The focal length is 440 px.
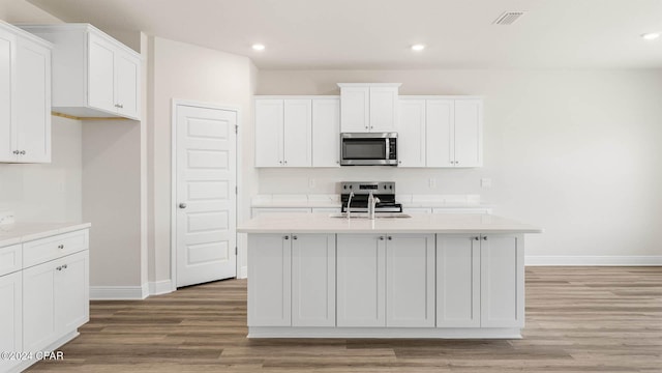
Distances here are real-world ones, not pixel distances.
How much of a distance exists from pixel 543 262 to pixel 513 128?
1.84 metres

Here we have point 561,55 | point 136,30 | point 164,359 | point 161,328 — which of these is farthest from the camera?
point 561,55

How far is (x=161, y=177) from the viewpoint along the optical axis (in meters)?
4.57

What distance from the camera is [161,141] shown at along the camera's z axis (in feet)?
15.0

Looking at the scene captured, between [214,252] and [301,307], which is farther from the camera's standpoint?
[214,252]

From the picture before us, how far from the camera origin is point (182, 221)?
4715 millimetres

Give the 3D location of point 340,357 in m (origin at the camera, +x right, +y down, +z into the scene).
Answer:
(0.06, 1.13, 2.89)

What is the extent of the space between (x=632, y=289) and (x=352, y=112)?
144 inches

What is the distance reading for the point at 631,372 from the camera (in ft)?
8.79

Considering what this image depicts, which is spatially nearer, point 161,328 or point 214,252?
point 161,328

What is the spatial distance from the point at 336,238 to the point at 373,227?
0.29 meters

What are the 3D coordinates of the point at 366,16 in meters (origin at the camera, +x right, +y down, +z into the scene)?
(0.32, -1.52, 3.91)

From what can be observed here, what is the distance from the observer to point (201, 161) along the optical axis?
4852 mm

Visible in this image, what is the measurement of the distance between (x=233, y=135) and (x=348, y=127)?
4.64 feet

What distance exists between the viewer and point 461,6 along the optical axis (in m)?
3.70

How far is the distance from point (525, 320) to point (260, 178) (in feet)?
11.9

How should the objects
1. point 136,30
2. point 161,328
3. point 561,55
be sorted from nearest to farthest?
point 161,328 → point 136,30 → point 561,55

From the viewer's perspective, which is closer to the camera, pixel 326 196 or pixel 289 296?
pixel 289 296

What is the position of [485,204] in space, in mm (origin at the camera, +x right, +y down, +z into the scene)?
(1976, 231, 5598)

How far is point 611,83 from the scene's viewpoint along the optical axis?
230 inches

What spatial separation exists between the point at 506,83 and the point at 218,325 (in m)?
4.72

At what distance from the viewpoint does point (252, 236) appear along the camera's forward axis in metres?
3.15

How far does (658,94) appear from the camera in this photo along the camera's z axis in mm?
5840
